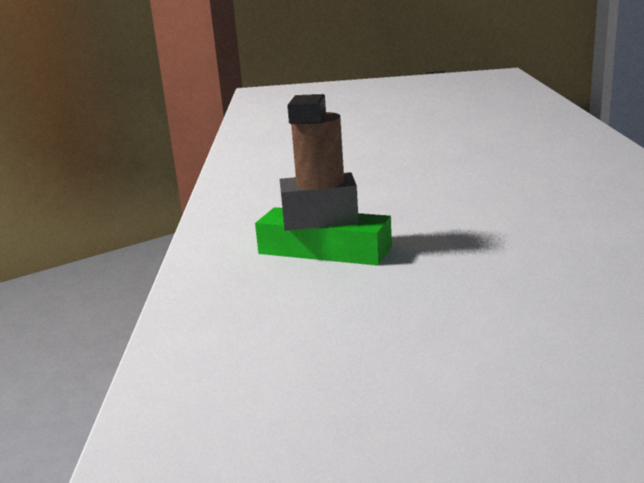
What's the 3D distance the block at (319, 204) to the cylinder at (319, 153)? Answer in a sentence. As the crow flies, the block at (319, 204) to the cylinder at (319, 153) is 4.5 centimetres.
Between the point at (604, 99) and the block at (319, 204), what's closest to the camera? Answer in a sentence. Comparing the point at (604, 99) and the block at (319, 204), the smaller distance from the camera belongs to the block at (319, 204).
From where this photo was taken, how far away is the point at (500, 350)? Answer in a sentence. From the lens, the point at (500, 350) is about 48.3 centimetres away.
Which is closer to the camera if you compare the point at (12, 322) and the point at (323, 103)? Answer in a sentence. Between the point at (12, 322) and the point at (323, 103), the one more in the foreground is the point at (323, 103).
What's the depth of the cylinder at (319, 153) in this frame? Answer in a sentence. The estimated depth of the cylinder at (319, 153) from the camera is 59.6 centimetres.
Using depth, how far is the point at (99, 377) from the point at (604, 99)? Answer in a sentence. Taking depth into account, the point at (99, 377) and the point at (604, 99) are 144.2 centimetres apart.
